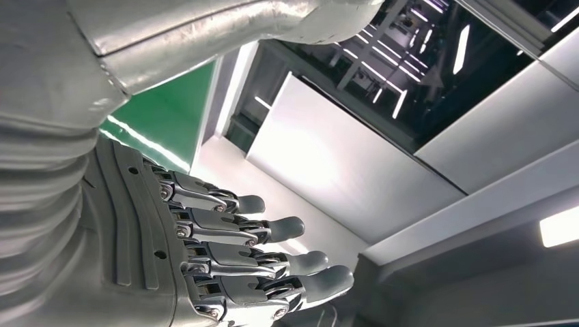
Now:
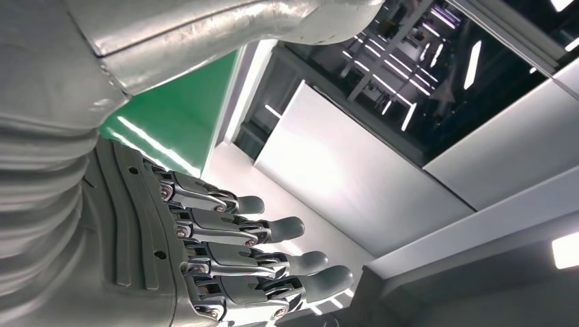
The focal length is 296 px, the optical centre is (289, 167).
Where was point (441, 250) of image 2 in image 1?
[434, 235]
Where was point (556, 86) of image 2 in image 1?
[543, 68]
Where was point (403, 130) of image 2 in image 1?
[394, 117]
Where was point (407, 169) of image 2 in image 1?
[399, 157]
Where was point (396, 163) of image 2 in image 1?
[387, 151]
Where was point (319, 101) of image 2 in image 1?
[309, 91]
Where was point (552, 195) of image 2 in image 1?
[540, 176]
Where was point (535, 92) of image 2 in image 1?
[522, 74]
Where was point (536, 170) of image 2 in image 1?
[524, 153]
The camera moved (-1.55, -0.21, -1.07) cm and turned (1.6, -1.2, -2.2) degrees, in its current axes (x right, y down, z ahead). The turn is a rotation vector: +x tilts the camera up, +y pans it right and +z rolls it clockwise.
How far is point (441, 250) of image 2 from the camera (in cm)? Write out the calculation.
Same point in image 1: (434, 235)
Lens distortion: small
With the camera's turn undone = (434, 235) rotated by (-1.6, 1.2, 2.2) degrees = (440, 250)
Disparity in x = 440 - 441 = -1 px, too small to triangulate
Depth by eye ~ 346.1 cm
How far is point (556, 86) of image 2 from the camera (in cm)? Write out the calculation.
Same point in image 1: (543, 68)
Lens distortion: small
With the camera's turn undone = (543, 68) rotated by (-1.6, 1.2, 2.2) degrees = (555, 85)
Disparity in x = 555 - 556 = -1 px, too small to triangulate
Depth by eye ~ 210.7 cm
